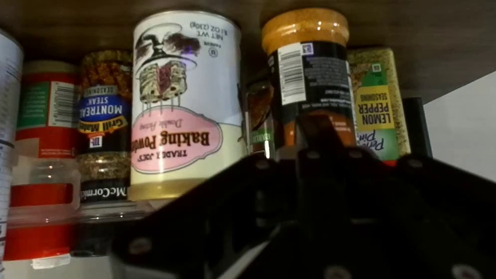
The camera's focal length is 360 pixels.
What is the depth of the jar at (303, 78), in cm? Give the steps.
Real span ≈ 4.4 cm
Edge pixels: (270, 80), (349, 76)
Span in the image = √((349 − 270)² + (80 − 76)²) = 79 px
Distance from the camera = focal length × real span / span in the image = 360 × 4.4 / 79 = 20.1 cm
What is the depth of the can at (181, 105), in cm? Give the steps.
Real span ≈ 5.8 cm
Edge pixels: (132, 104), (240, 107)
Span in the image = √((240 − 132)² + (107 − 104)²) = 108 px
Distance from the camera = focal length × real span / span in the image = 360 × 5.8 / 108 = 19.3 cm
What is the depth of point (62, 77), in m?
0.250
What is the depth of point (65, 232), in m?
0.234
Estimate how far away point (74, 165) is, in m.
0.242
